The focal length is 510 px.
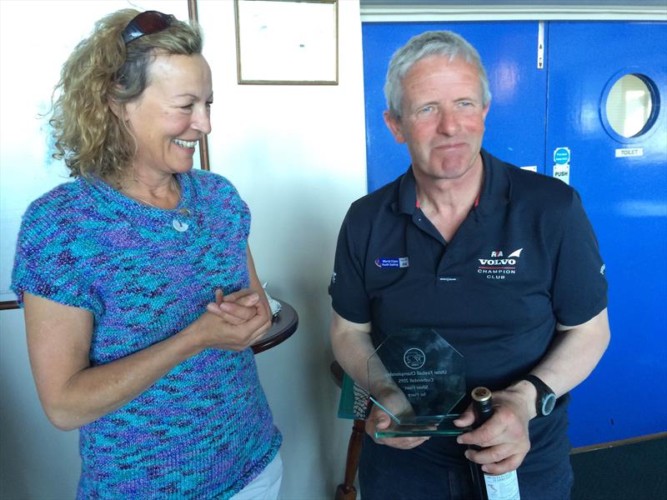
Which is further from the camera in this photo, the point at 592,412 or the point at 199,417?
the point at 592,412

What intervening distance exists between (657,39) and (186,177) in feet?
8.24

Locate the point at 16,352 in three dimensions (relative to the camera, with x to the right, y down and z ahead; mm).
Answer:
(-1194, 388, 1919)

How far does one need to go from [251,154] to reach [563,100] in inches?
60.2

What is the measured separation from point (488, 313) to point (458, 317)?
64 millimetres

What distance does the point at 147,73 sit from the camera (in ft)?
3.12

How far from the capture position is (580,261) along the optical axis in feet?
3.60

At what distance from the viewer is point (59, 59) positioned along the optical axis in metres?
1.79

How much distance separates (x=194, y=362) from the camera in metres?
1.02

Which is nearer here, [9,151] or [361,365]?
[361,365]

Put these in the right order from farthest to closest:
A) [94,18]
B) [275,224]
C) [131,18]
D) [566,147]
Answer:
[566,147], [275,224], [94,18], [131,18]

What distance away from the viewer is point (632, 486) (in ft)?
8.20

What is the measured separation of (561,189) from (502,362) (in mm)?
414

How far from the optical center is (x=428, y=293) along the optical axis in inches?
45.9

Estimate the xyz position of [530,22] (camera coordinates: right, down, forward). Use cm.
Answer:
(91, -105, 236)

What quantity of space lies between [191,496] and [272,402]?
1.22 metres

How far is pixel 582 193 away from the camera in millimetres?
2553

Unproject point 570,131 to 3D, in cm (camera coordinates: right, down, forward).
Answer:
(116, -58, 249)

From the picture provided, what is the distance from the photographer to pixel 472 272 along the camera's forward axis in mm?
1141

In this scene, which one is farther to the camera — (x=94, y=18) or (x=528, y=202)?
(x=94, y=18)

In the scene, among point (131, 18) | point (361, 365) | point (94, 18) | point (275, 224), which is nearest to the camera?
point (131, 18)

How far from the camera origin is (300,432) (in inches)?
91.0

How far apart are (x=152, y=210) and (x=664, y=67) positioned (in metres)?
2.64
